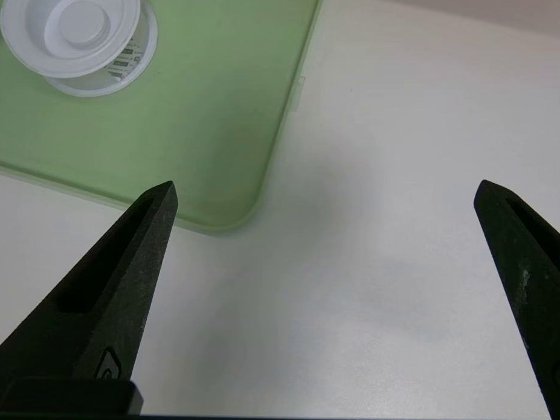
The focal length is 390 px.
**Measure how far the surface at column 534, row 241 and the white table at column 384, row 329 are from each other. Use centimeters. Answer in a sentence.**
The segment joining the surface at column 534, row 241 and the white table at column 384, row 329 has a length of 21 centimeters.

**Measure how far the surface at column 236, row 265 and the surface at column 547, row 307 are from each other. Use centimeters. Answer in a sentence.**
The segment joining the surface at column 236, row 265 and the surface at column 547, row 307 has a length of 23 centimeters.

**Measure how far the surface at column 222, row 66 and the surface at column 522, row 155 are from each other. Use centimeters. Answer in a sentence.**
The segment joining the surface at column 222, row 66 and the surface at column 522, row 155 has a length of 25 centimeters.

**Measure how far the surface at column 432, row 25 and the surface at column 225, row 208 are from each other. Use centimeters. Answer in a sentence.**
The segment joining the surface at column 432, row 25 and the surface at column 225, row 208 has a length of 23 centimeters.

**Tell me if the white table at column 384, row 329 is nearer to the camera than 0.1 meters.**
No.

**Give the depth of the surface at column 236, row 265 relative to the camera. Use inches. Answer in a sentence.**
Looking through the camera, the surface at column 236, row 265 is about 12 inches away.

